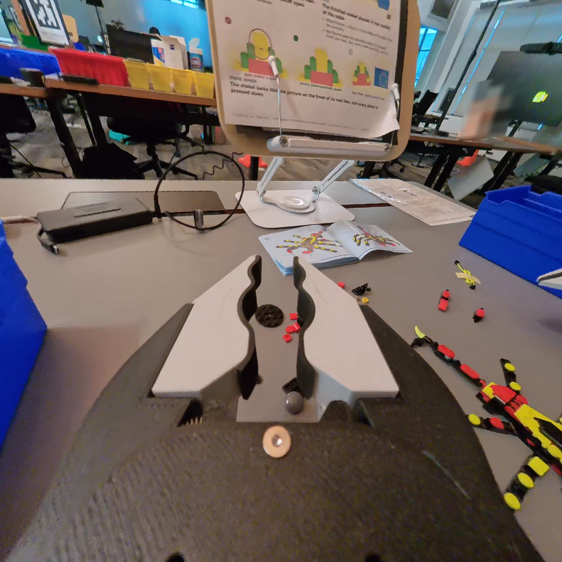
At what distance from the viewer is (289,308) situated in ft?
0.915

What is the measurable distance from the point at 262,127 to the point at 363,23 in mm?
215

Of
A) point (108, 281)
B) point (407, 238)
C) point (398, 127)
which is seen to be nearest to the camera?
point (108, 281)

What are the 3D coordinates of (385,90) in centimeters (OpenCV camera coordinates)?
(16.5, -30.1, 37.1)

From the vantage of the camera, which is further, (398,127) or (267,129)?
(398,127)

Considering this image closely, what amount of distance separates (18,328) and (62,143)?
1.892 metres

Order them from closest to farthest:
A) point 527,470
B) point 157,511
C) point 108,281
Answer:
point 157,511 < point 527,470 < point 108,281

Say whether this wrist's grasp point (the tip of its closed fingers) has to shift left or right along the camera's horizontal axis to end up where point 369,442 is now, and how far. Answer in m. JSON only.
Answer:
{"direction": "right", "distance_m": 0.019}

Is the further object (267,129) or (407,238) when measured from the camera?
(407,238)

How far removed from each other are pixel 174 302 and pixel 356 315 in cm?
22.7

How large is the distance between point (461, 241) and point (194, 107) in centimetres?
175.9

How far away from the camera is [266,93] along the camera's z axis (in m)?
0.298

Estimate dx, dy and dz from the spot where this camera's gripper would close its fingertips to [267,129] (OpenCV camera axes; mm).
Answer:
(-18, -185, 158)

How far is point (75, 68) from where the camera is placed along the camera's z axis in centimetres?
110.1

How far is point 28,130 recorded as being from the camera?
56.87 inches

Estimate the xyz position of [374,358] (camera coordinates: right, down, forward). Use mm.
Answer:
(29, 24, 73)

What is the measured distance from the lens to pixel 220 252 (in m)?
0.346

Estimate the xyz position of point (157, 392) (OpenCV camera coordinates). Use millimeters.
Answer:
(-33, 30, 63)

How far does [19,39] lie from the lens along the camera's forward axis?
121.73 inches

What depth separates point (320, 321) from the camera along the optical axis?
0.087 m

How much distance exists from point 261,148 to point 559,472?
17.02 inches

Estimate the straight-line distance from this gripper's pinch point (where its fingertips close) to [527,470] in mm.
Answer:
243

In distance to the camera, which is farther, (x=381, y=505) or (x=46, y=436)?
(x=46, y=436)

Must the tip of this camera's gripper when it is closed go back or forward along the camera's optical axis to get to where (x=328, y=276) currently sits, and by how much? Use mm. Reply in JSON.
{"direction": "forward", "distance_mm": 184}

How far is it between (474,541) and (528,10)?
8.312 m

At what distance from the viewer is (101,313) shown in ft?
0.783

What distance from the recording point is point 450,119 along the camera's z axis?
4085mm
